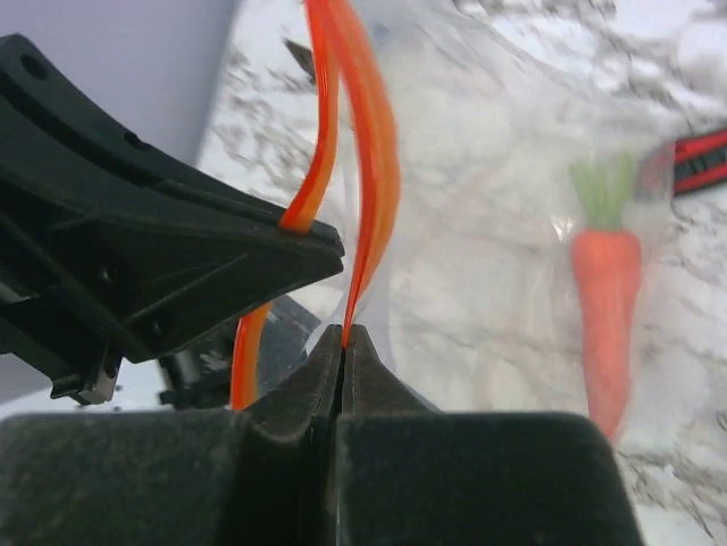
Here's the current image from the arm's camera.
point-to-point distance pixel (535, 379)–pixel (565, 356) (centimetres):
3
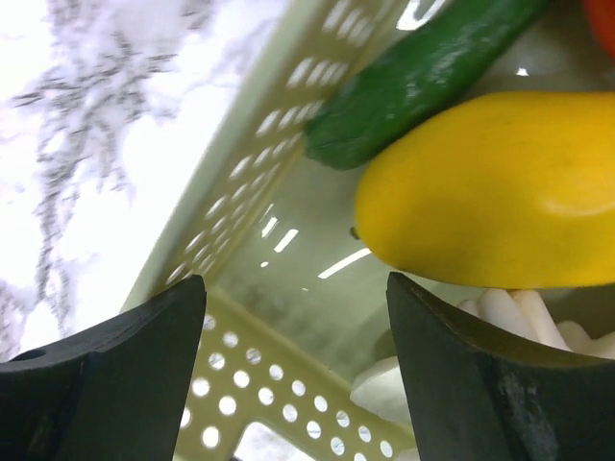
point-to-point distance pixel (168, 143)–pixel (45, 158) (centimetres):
8
